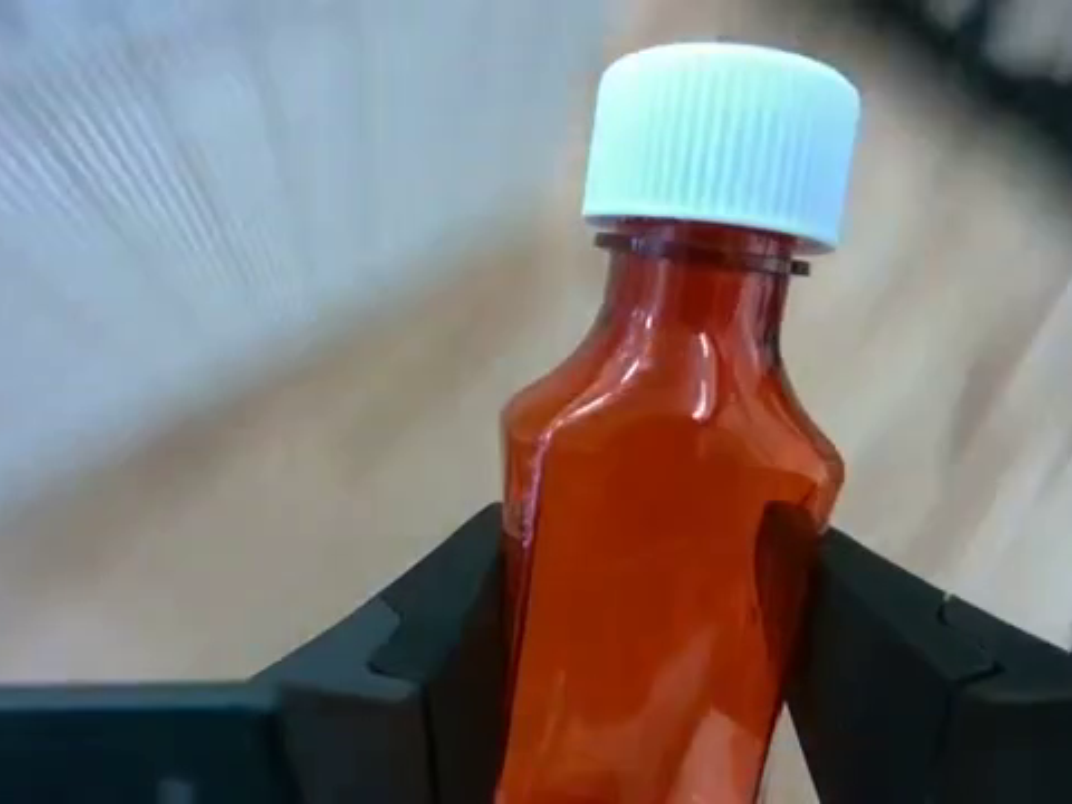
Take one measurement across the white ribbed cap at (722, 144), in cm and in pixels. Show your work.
Physical size ≈ 1.9 cm
Edge pixels: (713, 223), (735, 43)
Size in the image = √((735 − 713)² + (223 − 43)²) = 181 px
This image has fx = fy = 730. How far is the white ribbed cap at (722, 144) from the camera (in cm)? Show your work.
Distance = focal length × physical size ÷ size in the image = 730 × 1.9 ÷ 181 = 7.7 cm
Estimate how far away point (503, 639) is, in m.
0.089
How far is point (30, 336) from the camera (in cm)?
33.1
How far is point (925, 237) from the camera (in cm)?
47.8
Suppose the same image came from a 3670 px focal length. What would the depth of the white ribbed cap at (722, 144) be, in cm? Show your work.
Distance = focal length × physical size ÷ size in the image = 3670 × 1.9 ÷ 181 = 38.5 cm
